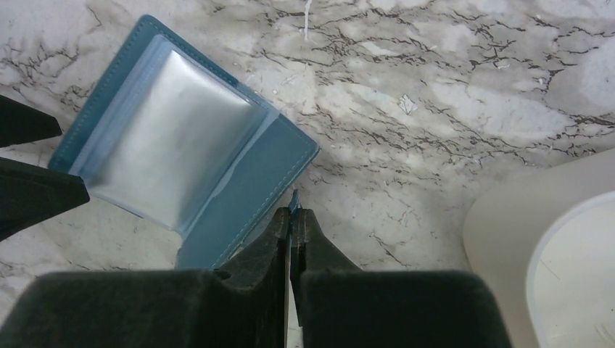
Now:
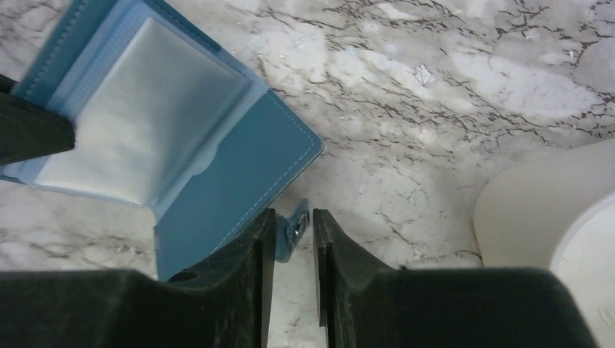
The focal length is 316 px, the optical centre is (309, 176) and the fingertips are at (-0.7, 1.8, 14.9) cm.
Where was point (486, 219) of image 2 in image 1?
[474, 237]
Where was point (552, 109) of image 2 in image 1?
[528, 132]
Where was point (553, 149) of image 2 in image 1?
[534, 169]
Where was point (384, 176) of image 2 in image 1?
[375, 200]
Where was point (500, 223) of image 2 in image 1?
[485, 241]
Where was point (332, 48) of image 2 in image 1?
[321, 83]
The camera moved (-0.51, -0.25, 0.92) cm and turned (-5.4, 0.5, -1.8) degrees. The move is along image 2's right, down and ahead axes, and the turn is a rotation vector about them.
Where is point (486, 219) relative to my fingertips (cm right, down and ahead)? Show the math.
Match in image 1: (474, 237)
Lens distortion: small
With the camera's turn undone = (474, 237) rotated by (5.4, -0.5, 1.8) degrees = (467, 211)
Shift in x = 467 - 486 = -19 px
Pixels from centre = 467 - 309 = 158 px
Depth = (focal length * move right - pixels from centre * move ahead) / shift = (316 * (-0.51) - 158 * 0.92) / (-19) = (-161.16 - 145.36) / (-19) = -306.52 / (-19) = 16.1 cm
Right of the camera = (x - centre x) * depth / focal length = (486 - 309) * 16.1 / 316 = 9.0 cm
Down from the camera = (y - centre y) * depth / focal length = (219 - 176) * 16.1 / 316 = 2.2 cm
From the fingertips = (right, down, depth) - fingertips = (9.0, 2.2, 16.1) - (-0.7, 1.8, 14.9) = (9.7, 0.4, 1.2) cm
Would closing now pinch that exact spot? no
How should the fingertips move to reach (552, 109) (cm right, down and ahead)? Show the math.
Match in image 1: (528, 132)
Lens distortion: small
With the camera's turn undone = (528, 132) rotated by (5.4, -0.5, 1.8) degrees = (529, 109)
Shift in x = 529 - 552 = -23 px
Pixels from centre = 529 - 309 = 220 px
Depth = (focal length * move right - pixels from centre * move ahead) / shift = (316 * (-0.51) - 220 * 0.92) / (-23) = (-161.16 - 202.4) / (-23) = -363.56 / (-23) = 15.8 cm
Right of the camera ~ 12.3 cm
Down from the camera ~ -3.4 cm
From the fingertips = (right, down, depth) - fingertips = (12.3, -3.4, 15.8) - (-0.7, 1.8, 14.9) = (13.0, -5.2, 0.9) cm
Would closing now pinch that exact spot? no
